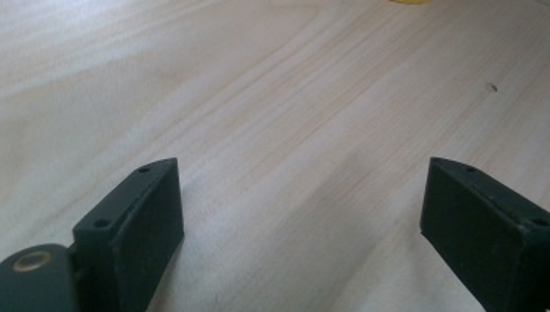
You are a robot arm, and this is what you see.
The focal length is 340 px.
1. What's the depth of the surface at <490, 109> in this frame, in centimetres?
15.8 centimetres.
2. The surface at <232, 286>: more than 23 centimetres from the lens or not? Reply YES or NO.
NO.
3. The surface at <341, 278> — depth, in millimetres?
107 millimetres.
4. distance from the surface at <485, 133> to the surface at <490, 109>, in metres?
0.016 metres.
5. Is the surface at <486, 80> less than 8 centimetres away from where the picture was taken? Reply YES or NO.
NO.
